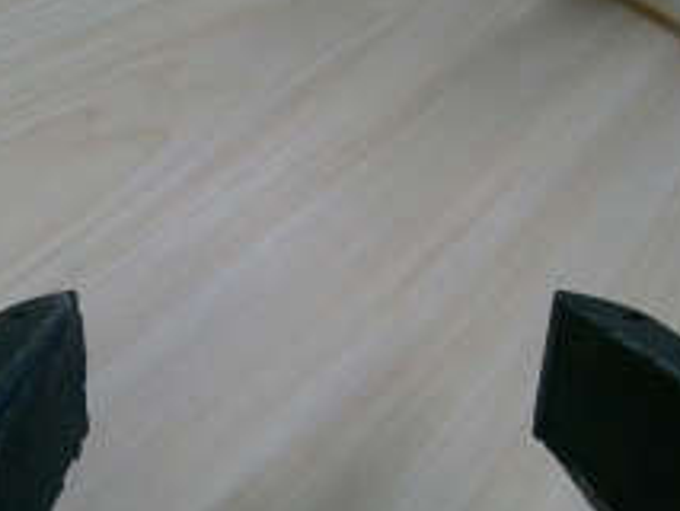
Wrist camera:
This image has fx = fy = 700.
Seen from the camera, the surface at (x=438, y=400) lies at a depth of 17 centimetres.
Of the pair the surface at (x=445, y=218) and the surface at (x=668, y=161), the one farther out is the surface at (x=668, y=161).
The estimated depth of the surface at (x=502, y=247) from the camera is 21 centimetres.
The distance from the camera to the surface at (x=515, y=65) is 28 centimetres.
The camera sees the surface at (x=445, y=65) at a depth of 27 centimetres.
The distance separating the surface at (x=445, y=65) and the surface at (x=445, y=218) is roughly 8 centimetres.
